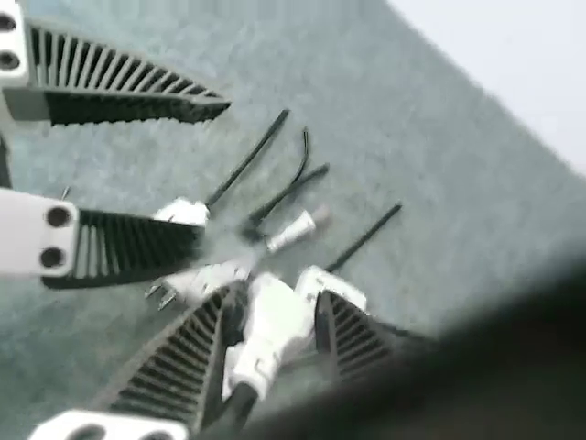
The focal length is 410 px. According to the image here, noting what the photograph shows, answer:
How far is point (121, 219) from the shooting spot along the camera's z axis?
114 mm

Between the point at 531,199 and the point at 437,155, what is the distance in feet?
0.30

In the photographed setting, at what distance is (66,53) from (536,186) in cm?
37.6

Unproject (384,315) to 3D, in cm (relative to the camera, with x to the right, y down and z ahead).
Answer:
(5.9, 6.8, 29.6)

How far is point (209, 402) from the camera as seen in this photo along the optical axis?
0.271 feet

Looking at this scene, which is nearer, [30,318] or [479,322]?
[30,318]

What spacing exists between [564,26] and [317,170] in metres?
0.24

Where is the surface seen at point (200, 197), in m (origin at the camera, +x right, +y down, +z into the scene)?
(-0.075, -0.017, 0.306)

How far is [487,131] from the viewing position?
1.266ft

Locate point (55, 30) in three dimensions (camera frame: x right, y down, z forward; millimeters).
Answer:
(-68, -52, 113)

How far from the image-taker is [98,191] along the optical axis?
294 mm

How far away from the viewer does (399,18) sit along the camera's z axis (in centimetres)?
42.7

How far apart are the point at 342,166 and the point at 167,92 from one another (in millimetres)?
220

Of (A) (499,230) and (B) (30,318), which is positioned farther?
(A) (499,230)

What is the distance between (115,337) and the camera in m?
0.26

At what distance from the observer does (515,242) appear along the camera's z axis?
1.110 feet

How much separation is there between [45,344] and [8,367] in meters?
0.02

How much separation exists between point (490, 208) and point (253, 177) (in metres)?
0.20

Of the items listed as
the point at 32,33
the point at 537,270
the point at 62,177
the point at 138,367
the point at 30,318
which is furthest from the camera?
the point at 537,270

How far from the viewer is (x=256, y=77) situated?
0.36 m

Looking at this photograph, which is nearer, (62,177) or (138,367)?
(138,367)

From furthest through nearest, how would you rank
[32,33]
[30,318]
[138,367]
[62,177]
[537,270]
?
[537,270] > [62,177] > [30,318] > [32,33] > [138,367]

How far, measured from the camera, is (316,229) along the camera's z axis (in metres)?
0.31
